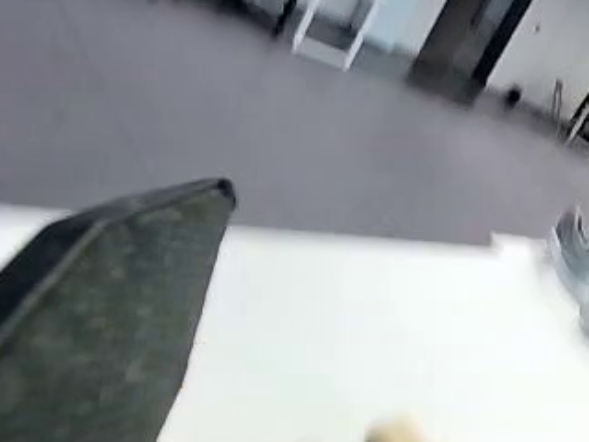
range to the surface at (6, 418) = 54 millimetres
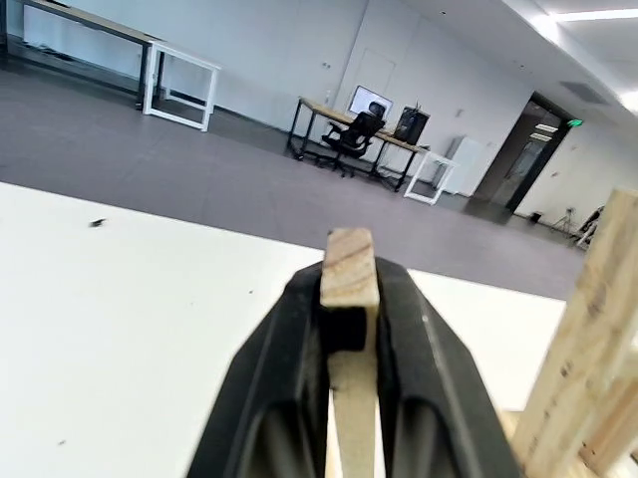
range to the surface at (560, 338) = 224 millimetres
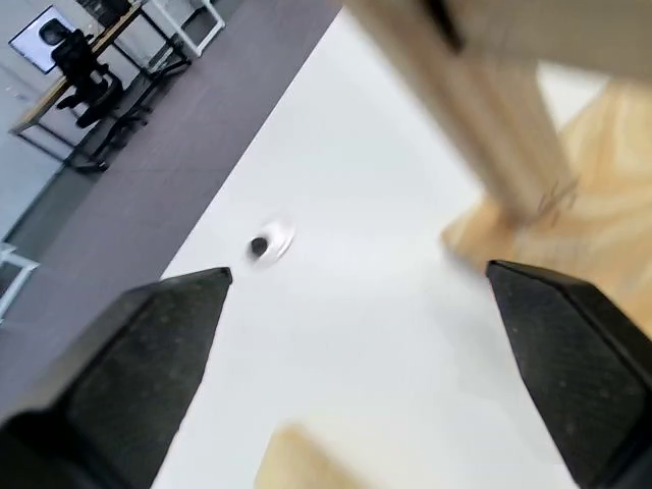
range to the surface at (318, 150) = 339 millimetres
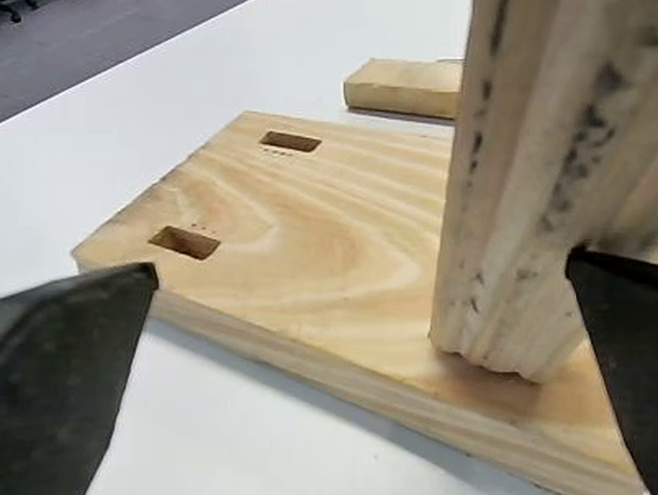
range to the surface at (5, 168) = 364 millimetres
